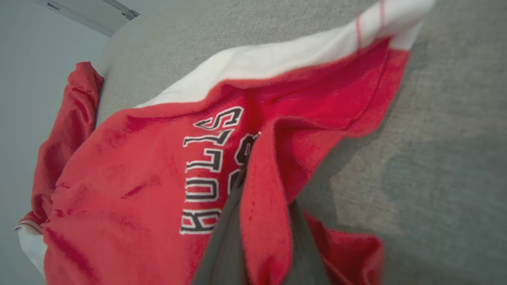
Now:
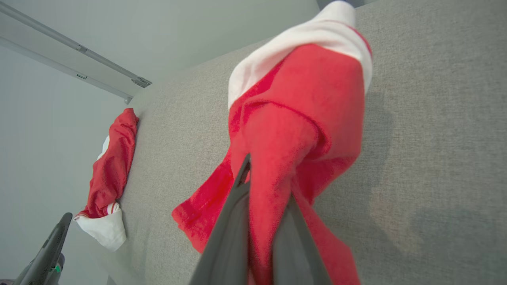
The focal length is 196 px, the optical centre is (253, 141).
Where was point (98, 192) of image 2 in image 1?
[42, 196]
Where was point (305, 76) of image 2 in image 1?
moved
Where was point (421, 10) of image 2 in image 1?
out of view
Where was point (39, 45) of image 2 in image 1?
out of view
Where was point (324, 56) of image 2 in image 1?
moved
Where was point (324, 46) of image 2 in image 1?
moved
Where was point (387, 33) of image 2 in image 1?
out of view
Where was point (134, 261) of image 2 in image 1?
out of view
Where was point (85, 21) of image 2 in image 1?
out of view
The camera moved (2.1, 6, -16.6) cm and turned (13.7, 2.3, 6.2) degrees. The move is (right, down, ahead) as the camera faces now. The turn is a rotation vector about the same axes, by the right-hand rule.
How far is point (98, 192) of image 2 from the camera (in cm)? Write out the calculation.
Same point in image 1: (42, 196)
Lens distortion: too large to triangulate
Depth: about 38.1 cm
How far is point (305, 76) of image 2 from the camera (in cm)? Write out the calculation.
Same point in image 1: it moved, so can't triangulate
Depth: about 8.8 cm
